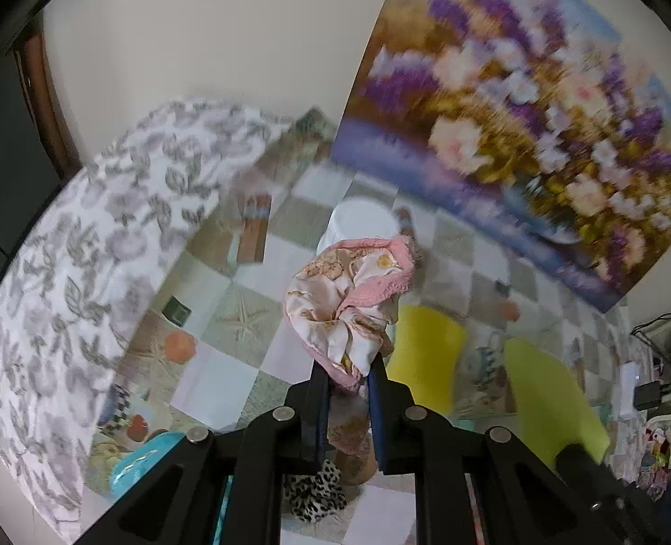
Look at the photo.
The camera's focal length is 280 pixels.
Q1. I want to know how far the spot at pixel (334, 229) is from the camera. A rough figure will do.
A1. 19 cm

Q2. Find the depth of the spot at pixel (257, 405). A rough figure will do.
A2. 21 cm

Q3. Which has more distance from the camera: the spot at pixel (150, 432) or the spot at pixel (487, 94)?
A3. The spot at pixel (487, 94)

Q4. Estimate depth: the spot at pixel (290, 341). A rough figure will do.
A4. 24 cm

Q5. Is the gap between the camera and the spot at pixel (129, 302) smaller than 34 cm? Yes or no?
A5. Yes

Q6. Guess how far the spot at pixel (304, 374) is from the lens. A rough figure will do.
A6. 23 cm

